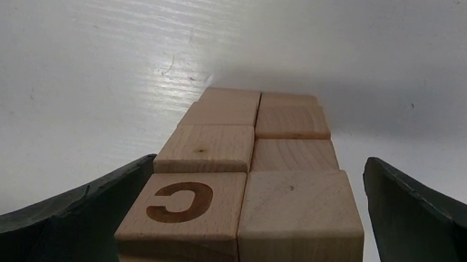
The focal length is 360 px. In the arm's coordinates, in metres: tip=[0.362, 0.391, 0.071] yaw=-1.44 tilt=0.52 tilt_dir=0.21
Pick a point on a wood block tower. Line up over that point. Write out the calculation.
Wood block tower: pixel (241, 228)
Spot straight below the gripper: (261, 165)
Offset right in the picture ~ 0.001 m
Offset up in the picture ~ 0.017 m (measured parallel to the ground, though from here the point appears below the landing spot)
Picture right, in the arm's axes = (cos(yaw), sin(yaw)) = (cos(-1.44), sin(-1.44)) = (0.130, -0.991)
Picture up, in the arm's axes = (-sin(yaw), cos(yaw)) = (0.991, 0.130)
Move = offset right * picture right + offset up * picture up = 0.001 * (0.130, -0.991) + 0.017 * (0.991, 0.130) = (0.017, 0.001) m
New position = tip + move = (0.362, 0.391) + (0.017, 0.001) = (0.379, 0.392) m
Length of the move = sqrt(0.017**2 + 0.001**2) = 0.017 m
Already lined up (within 0.02 m)? 0.017 < 0.02, so yes
